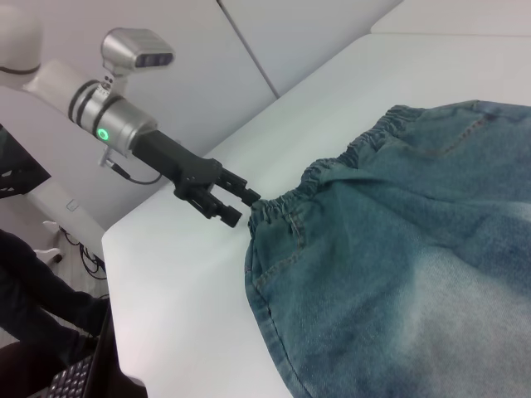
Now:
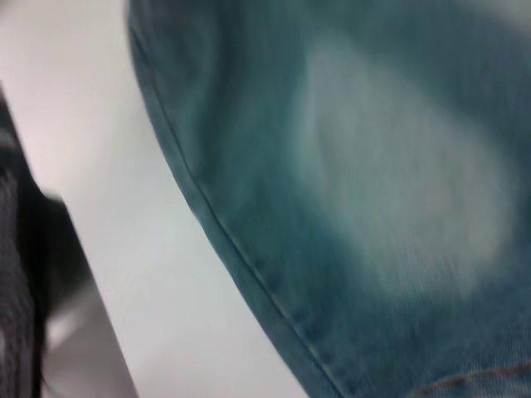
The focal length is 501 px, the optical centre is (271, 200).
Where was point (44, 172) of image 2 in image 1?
[128, 333]
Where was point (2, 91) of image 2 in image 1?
[102, 256]
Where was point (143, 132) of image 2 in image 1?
[233, 302]
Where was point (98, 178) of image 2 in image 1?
[181, 343]
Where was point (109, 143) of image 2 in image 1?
[198, 310]
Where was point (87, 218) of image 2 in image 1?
[164, 383]
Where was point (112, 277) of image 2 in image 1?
out of view
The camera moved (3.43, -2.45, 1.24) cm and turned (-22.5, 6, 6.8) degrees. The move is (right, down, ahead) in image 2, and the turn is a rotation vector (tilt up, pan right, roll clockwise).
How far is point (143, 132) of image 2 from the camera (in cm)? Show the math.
Same point in image 1: (233, 302)
Lens distortion: small
With the camera's turn undone = (233, 302) rotated by (22.5, -6, -6.8) degrees = (180, 110)
Parallax in x = 180 − 143 = 37 px
Pixels from centre = 180 − 271 = -91 px
Depth = (focal length × move right − pixels from centre × move ahead) ÷ parallax = (501 × 3.43 − (-91) × 1.24) ÷ 37 = (1718.43 − (-112.84)) ÷ 37 = 1831.27 ÷ 37 = 49.5 cm
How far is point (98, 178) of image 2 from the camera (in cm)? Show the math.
Same point in image 1: (181, 343)
Lens distortion: small
With the camera's turn undone = (181, 343) rotated by (22.5, -6, -6.8) degrees = (135, 156)
Parallax in x = 135 − 98 = 37 px
Pixels from centre = 135 − 271 = -136 px
Depth = (focal length × move right − pixels from centre × move ahead) ÷ parallax = (501 × 3.43 − (-136) × 1.24) ÷ 37 = (1718.43 − (-168.64)) ÷ 37 = 1887.07 ÷ 37 = 51.0 cm
